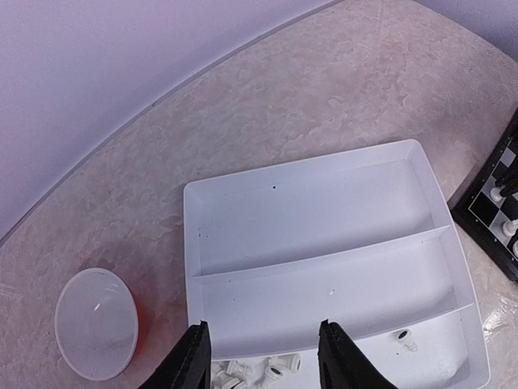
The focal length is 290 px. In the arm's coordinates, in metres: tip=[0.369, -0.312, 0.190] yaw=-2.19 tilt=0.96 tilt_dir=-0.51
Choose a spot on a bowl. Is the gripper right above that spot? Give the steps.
Bowl: pixel (95, 319)
Where the gripper would land: (293, 336)
Gap right in the image: about -0.221 m
Gap up in the image: about 0.006 m
Image right, in the arm's axes = (cos(yaw), sin(yaw)) = (cos(-2.19), sin(-2.19)) = (-0.580, -0.814)
Image up, in the arm's axes = (-sin(yaw), cos(yaw)) = (0.814, -0.580)
Move = gap right * image right + gap up * image up = -0.221 * (-0.580, -0.814) + 0.006 * (0.814, -0.580) = (0.133, 0.176) m
New position = tip + move = (0.369, -0.312) + (0.133, 0.176) = (0.502, -0.136) m
Length of the move = sqrt(0.133^2 + 0.176^2) = 0.221 m
Lined up (within 0.02 m)? 0.221 >= 0.02, so no
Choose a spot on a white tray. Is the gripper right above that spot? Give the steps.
White tray: pixel (344, 238)
Where the gripper would land: (293, 336)
Gap right in the image: about 0.058 m
Gap up in the image: about 0.094 m
Image right, in the arm's axes = (cos(yaw), sin(yaw)) = (cos(-2.19), sin(-2.19)) = (-0.580, -0.814)
Image up, in the arm's axes = (-sin(yaw), cos(yaw)) = (0.814, -0.580)
Move = gap right * image right + gap up * image up = 0.058 * (-0.580, -0.814) + 0.094 * (0.814, -0.580) = (0.043, -0.102) m
New position = tip + move = (0.369, -0.312) + (0.043, -0.102) = (0.412, -0.414) m
Length of the move = sqrt(0.043^2 + (-0.102)^2) = 0.111 m
Lined up (within 0.02 m)? 0.111 >= 0.02, so no
